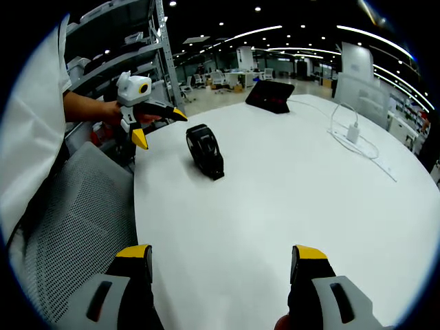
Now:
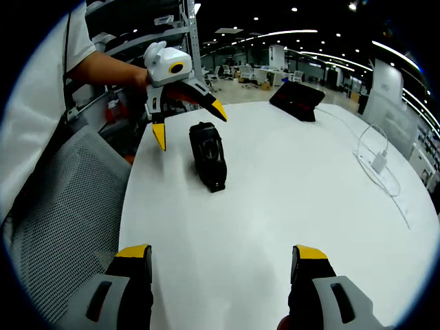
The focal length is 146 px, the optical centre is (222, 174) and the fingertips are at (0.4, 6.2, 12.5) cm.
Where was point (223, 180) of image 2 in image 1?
[221, 168]
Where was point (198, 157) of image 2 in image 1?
[198, 153]
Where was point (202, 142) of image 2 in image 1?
[200, 138]
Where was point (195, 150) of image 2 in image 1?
[194, 147]
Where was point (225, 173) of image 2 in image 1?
[222, 163]
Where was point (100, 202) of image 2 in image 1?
[110, 210]
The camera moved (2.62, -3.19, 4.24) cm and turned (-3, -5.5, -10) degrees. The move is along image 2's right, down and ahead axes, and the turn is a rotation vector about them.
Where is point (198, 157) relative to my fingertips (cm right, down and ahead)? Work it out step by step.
In image 1: (198, 153)
Lens distortion: small
With the camera's turn undone = (198, 153) rotated by (3, 5.5, 10) degrees = (217, 143)
Parallax in x = 217 − 198 = 19 px
Pixels from centre = 217 − 222 = -5 px
Depth = (focal length × move right − pixels from centre × move ahead) / parallax = (146 × 2.62 − (-5) × 4.24) / 19 = (382.52 − (-21.2)) / 19 = 403.72 / 19 = 21.2 cm
Right of the camera = (x − centre x) × depth / focal length = (198 − 222) × 21.2 / 146 = -3.5 cm
Down from the camera = (y − centre y) × depth / focal length = (157 − 174) × 21.2 / 146 = -2.5 cm
From the fingertips = (right, down, depth) − fingertips = (-3.5, -2.5, 21.2) − (0.4, 6.2, 12.5) = (-3.9, -8.7, 8.7) cm
Between the fingers? no
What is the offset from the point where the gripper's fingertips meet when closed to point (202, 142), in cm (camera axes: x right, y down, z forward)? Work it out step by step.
In image 1: (200, 138)
Lens distortion: small
With the camera's turn undone = (200, 138) rotated by (3, 5.5, 10) degrees = (221, 128)
Parallax in x = 221 − 202 = 19 px
Pixels from centre = 221 − 222 = -1 px
Depth = (focal length × move right − pixels from centre × move ahead) / parallax = (146 × 2.62 − (-1) × 4.24) / 19 = (382.52 − (-4.24)) / 19 = 386.76 / 19 = 20.4 cm
Right of the camera = (x − centre x) × depth / focal length = (202 − 222) × 20.4 / 146 = -2.8 cm
Down from the camera = (y − centre y) × depth / focal length = (142 − 174) × 20.4 / 146 = -4.5 cm
From the fingertips = (right, down, depth) − fingertips = (-2.8, -4.5, 20.4) − (0.4, 6.2, 12.5) = (-3.2, -10.7, 7.9) cm
Between the fingers? no
